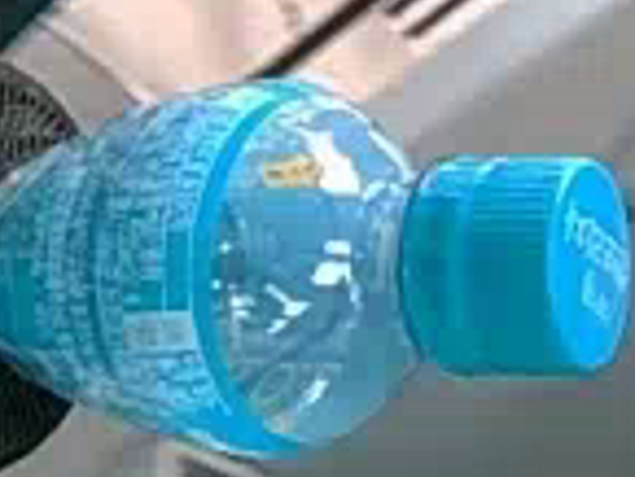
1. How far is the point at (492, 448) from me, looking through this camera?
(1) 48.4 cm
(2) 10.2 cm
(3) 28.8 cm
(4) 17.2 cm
1
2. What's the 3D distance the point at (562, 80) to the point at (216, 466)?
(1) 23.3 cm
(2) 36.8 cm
1
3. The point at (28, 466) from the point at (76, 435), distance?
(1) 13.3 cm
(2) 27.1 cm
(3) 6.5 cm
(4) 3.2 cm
4
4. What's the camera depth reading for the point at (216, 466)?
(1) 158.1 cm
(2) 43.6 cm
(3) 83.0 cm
2
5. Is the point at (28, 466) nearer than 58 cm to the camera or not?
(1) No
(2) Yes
2
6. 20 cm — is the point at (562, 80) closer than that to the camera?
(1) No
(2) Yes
1
